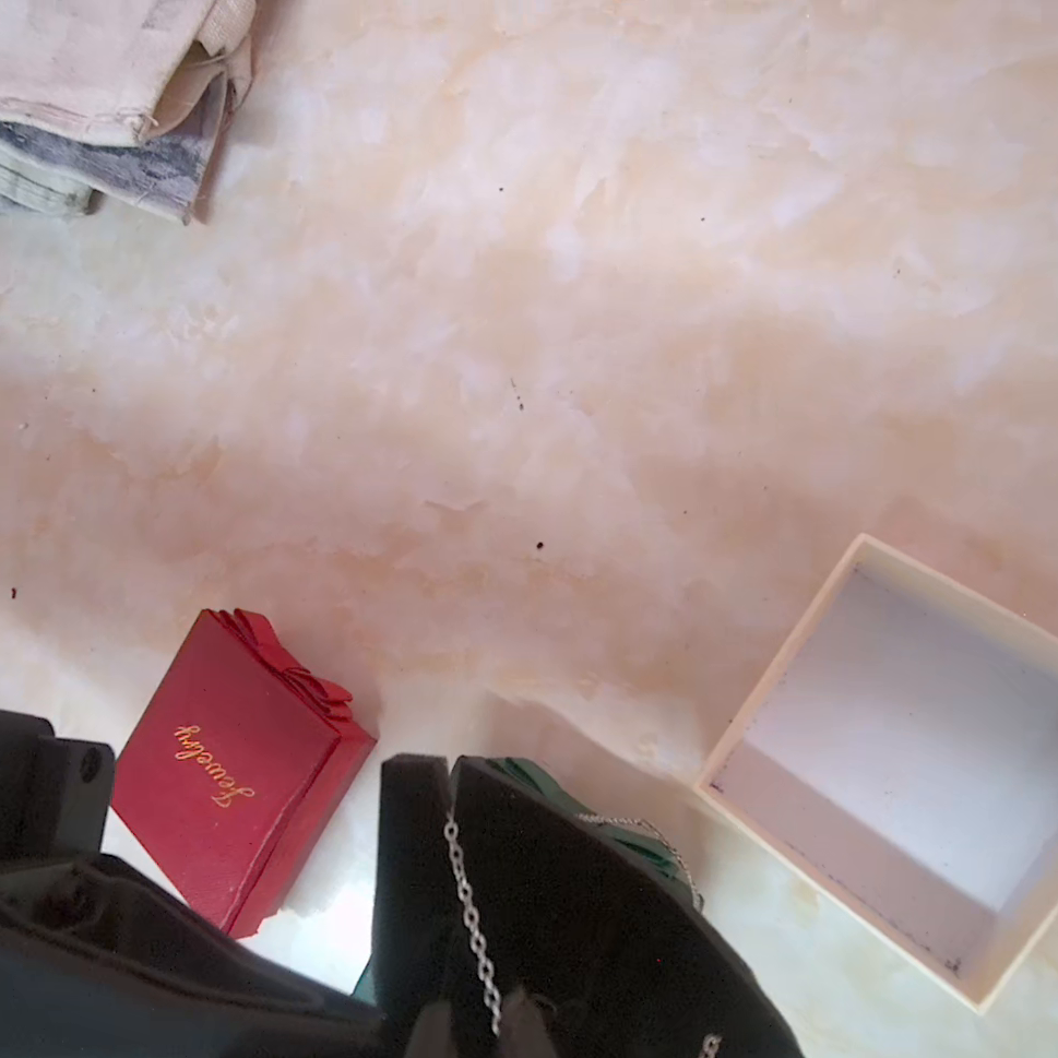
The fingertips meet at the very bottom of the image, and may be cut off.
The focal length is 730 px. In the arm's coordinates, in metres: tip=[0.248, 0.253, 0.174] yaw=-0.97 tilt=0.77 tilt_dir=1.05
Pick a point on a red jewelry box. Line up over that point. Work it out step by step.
Red jewelry box: pixel (249, 745)
Going straight down, the gripper lands at: (507, 1021)
Error right in the image ≈ -0.141 m
Error up in the image ≈ 0.048 m
Image right, in the arm's axes = (cos(yaw), sin(yaw)) = (cos(-0.97), sin(-0.97)) = (0.565, -0.825)
Image up, in the arm's axes = (-sin(yaw), cos(yaw)) = (0.825, 0.565)
Move = error right * image right + error up * image up = -0.141 * (0.565, -0.825) + 0.048 * (0.825, 0.565) = (-0.040, 0.143) m
Goal = tip + move = (0.248, 0.253) + (-0.040, 0.143) = (0.208, 0.396) m
Distance to move = sqrt((-0.040)^2 + 0.143^2) = 0.148 m
Lined up already (within 0.02 m)? 0.148 >= 0.02, so no
